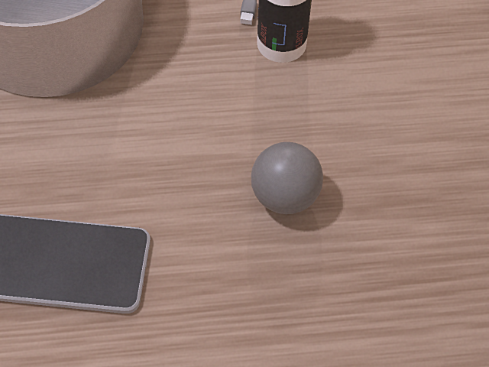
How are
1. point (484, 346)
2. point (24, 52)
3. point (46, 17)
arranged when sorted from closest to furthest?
1. point (484, 346)
2. point (24, 52)
3. point (46, 17)

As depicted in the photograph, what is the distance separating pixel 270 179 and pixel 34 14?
290 mm

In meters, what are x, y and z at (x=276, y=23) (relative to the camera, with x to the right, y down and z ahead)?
(0.027, -0.134, 0.790)

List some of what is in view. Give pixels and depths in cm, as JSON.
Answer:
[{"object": "ball", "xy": [286, 177], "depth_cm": 71.1}]

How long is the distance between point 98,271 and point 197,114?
16.8 cm

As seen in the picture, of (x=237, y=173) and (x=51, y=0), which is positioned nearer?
(x=237, y=173)

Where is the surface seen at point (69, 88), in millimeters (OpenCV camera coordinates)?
(-149, -81, 803)

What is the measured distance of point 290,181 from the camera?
0.711 meters

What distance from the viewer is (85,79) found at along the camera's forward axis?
801mm

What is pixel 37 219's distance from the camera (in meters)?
0.740

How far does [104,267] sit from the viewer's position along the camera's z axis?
2.360ft

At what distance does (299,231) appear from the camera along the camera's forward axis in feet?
2.452

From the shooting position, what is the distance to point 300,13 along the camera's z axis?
0.783 meters

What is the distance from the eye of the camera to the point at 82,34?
2.468 feet

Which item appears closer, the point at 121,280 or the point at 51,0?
the point at 121,280

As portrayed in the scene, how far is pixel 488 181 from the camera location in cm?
77.4

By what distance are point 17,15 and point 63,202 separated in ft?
0.650

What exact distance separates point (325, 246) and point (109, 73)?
0.799ft
